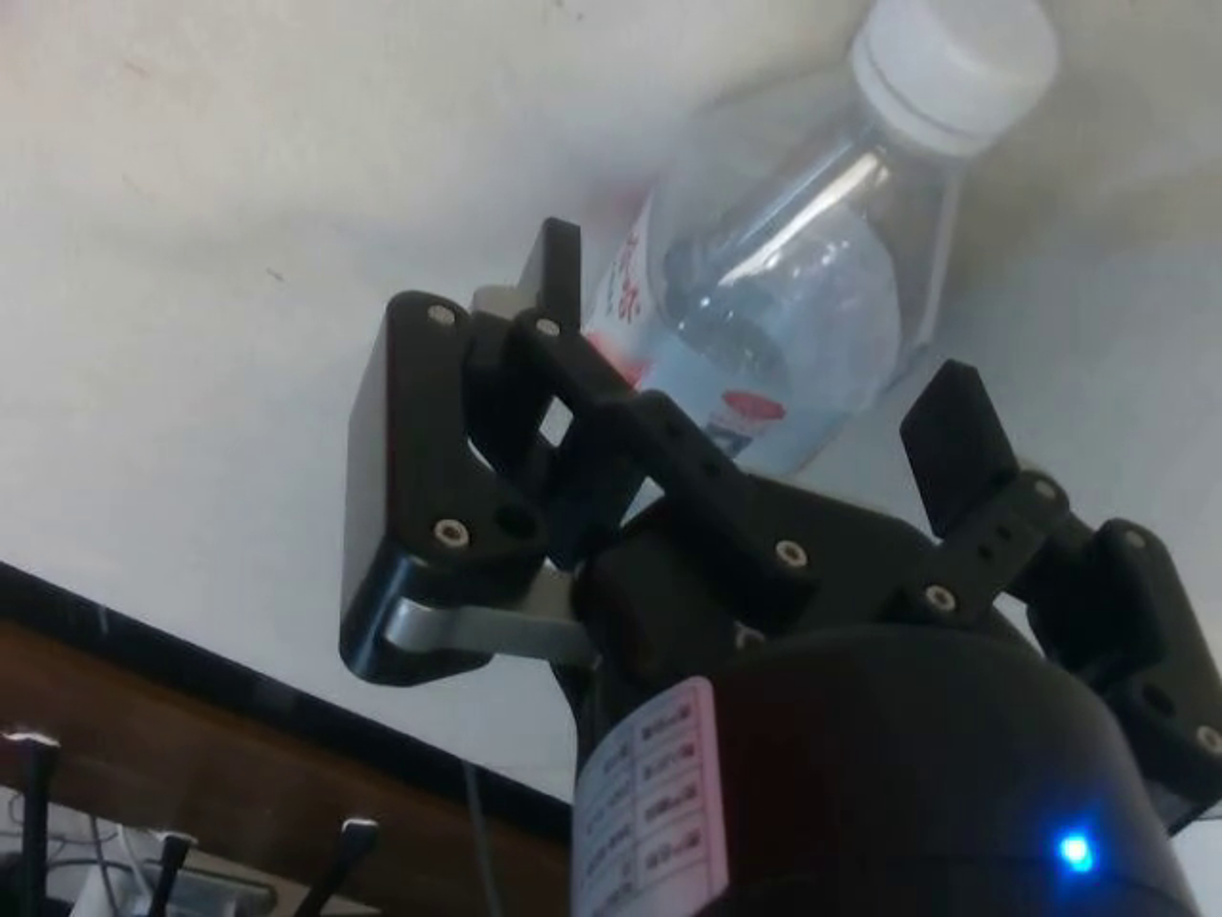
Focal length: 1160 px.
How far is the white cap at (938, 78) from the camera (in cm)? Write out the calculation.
Actual size ≈ 3.3 cm
Endpoints: (856, 78), (1054, 78)
Apparent size = 1054 − 856 = 198 px
Depth = focal length × actual size ÷ apparent size = 1160 × 3.3 ÷ 198 = 19.3 cm
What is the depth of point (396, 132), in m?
0.278
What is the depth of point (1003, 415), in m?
0.339
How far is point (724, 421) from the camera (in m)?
0.242
